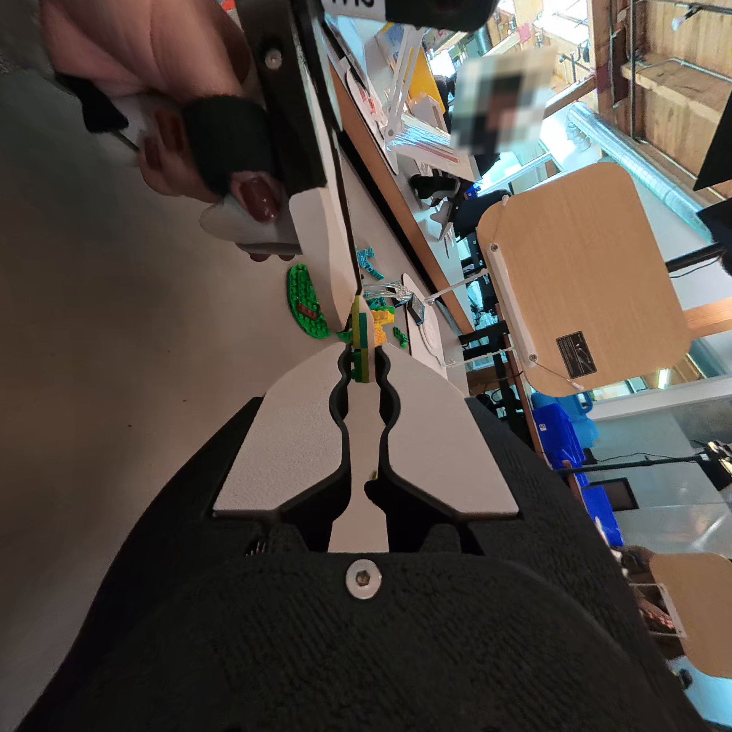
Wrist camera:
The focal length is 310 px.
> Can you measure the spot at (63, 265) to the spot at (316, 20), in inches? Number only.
6.3
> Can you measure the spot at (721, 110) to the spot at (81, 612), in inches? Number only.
219.5
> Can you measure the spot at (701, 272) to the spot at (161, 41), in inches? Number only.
201.4
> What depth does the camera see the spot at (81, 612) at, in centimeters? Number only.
11.8
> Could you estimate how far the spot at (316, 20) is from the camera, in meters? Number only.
0.133
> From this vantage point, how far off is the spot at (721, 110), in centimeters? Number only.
317.3
